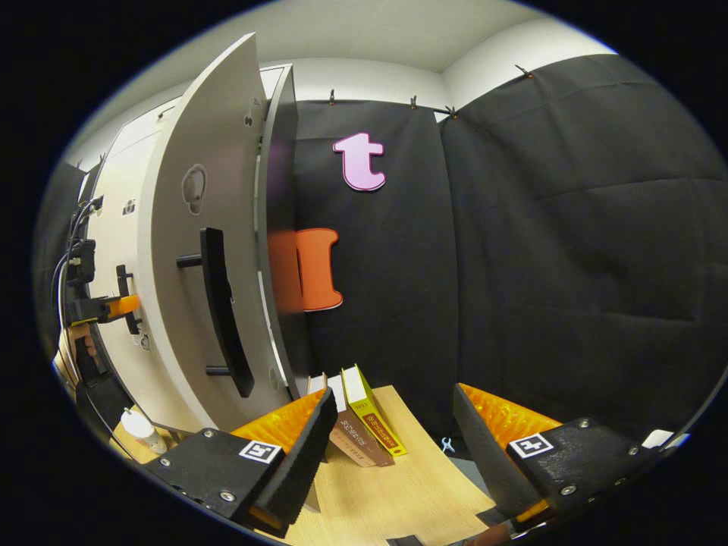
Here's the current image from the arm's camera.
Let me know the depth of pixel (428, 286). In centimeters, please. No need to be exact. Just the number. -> 114
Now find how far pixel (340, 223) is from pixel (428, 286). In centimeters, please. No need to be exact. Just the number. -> 54
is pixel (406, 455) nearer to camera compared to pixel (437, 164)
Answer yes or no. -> Yes
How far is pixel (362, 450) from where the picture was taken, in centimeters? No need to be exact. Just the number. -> 38
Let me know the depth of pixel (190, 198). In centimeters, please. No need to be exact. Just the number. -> 18
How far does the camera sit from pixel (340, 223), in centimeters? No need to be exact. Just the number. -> 109
